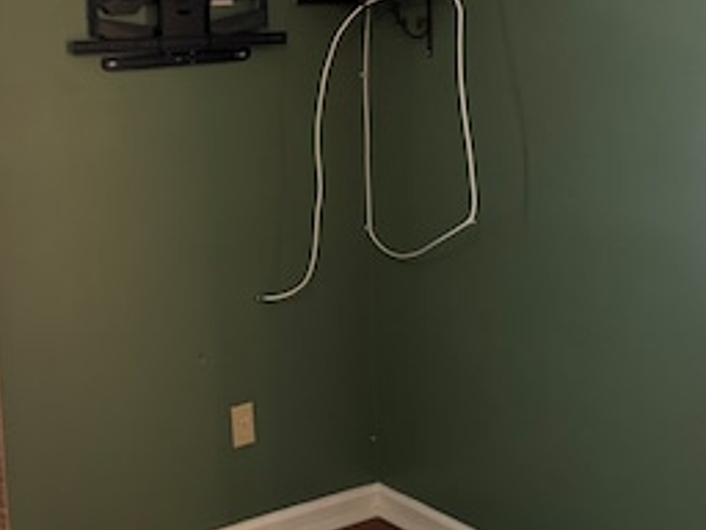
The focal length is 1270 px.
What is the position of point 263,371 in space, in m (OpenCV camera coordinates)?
(-0.25, 0.29, 3.52)

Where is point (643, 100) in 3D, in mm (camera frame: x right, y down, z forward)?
(635, -368, 2915)

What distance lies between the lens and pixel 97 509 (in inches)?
128

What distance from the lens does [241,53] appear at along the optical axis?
10.8 feet

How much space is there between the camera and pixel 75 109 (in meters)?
3.03

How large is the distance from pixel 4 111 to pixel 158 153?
1.46 ft

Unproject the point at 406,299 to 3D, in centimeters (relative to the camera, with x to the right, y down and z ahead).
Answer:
(14, 9, 362)

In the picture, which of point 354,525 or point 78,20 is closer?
point 78,20

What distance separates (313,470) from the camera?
12.1 feet

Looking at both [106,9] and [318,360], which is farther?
[318,360]

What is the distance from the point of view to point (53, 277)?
10.0 ft

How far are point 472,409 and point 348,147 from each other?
0.78 metres

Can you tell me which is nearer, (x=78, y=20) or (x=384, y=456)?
(x=78, y=20)

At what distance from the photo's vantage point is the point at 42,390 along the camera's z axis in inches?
121

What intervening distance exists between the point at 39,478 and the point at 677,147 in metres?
1.68

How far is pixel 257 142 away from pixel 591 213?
881mm

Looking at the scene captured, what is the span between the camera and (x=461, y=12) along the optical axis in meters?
3.27

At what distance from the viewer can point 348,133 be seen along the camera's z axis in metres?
3.58

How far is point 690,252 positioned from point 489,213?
577 mm

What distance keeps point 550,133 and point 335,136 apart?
26.4 inches
